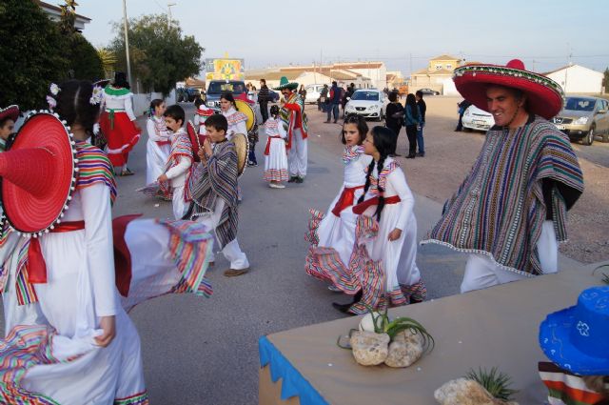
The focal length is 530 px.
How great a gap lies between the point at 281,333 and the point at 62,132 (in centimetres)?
132

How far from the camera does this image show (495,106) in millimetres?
3404

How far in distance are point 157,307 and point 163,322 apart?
1.17ft

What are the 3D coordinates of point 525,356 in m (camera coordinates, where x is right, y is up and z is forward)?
(1.01, -0.70, 2.41)

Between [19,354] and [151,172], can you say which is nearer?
[19,354]

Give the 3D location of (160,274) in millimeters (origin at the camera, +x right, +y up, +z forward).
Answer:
(-748, -375, 2748)

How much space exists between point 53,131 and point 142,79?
37.9 meters

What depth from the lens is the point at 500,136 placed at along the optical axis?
3.46 meters

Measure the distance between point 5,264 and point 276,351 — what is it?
4.57 ft

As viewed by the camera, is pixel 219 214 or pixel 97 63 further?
pixel 97 63

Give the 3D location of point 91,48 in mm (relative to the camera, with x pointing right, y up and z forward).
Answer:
(-8783, 6366, 21859)

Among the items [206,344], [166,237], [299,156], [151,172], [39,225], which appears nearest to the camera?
[39,225]

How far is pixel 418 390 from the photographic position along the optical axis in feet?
7.00

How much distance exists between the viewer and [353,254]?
474cm

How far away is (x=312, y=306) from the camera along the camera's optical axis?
4938 mm

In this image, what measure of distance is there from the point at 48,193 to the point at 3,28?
33.0ft

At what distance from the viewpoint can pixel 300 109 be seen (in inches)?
449

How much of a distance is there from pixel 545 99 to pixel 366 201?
1756 millimetres

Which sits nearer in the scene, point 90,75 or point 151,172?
point 151,172

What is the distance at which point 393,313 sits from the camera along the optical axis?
2.71 metres

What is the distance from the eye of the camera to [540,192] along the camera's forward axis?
3.19 metres

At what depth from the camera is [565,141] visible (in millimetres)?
3172

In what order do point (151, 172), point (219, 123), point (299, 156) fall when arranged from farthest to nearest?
1. point (299, 156)
2. point (151, 172)
3. point (219, 123)
